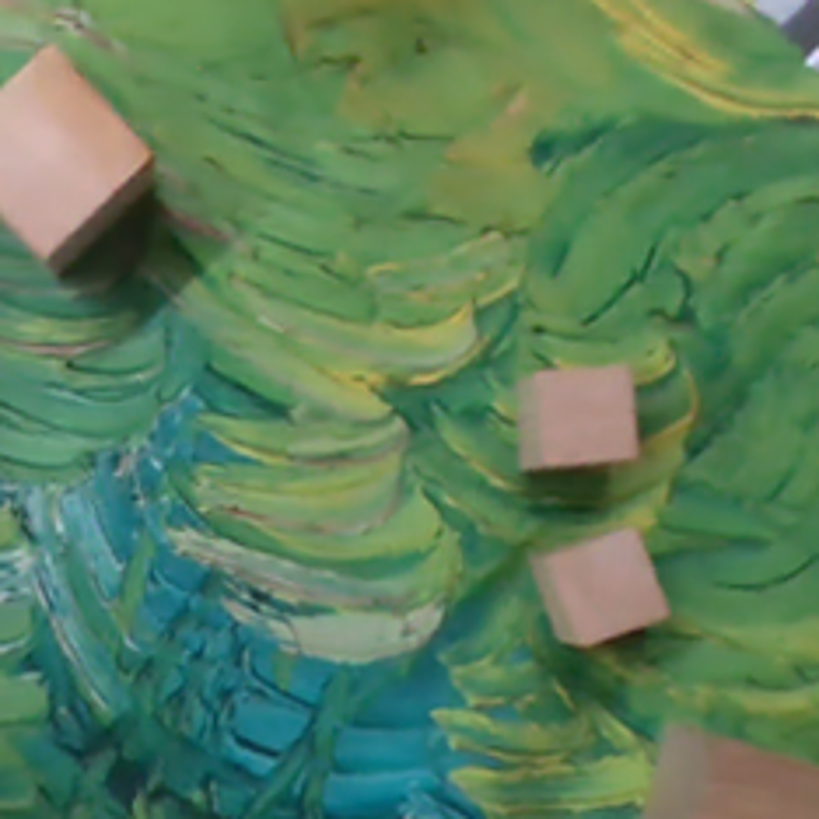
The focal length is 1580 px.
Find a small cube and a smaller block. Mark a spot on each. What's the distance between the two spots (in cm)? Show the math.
Small cube: pixel (50, 159), depth ≈ 31.0 cm
Smaller block: pixel (596, 575), depth ≈ 32.0 cm
Offset in the image plane ≈ 13.7 cm
Depth offset = 32.0 - 31.0 = 1.0 cm
Distance = √(offset in the image plane² + depth offset²) = √(13.7² + 1.0²) = 13.7 cm
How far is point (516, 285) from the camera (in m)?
0.340
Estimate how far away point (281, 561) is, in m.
0.337
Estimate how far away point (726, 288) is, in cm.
34.0
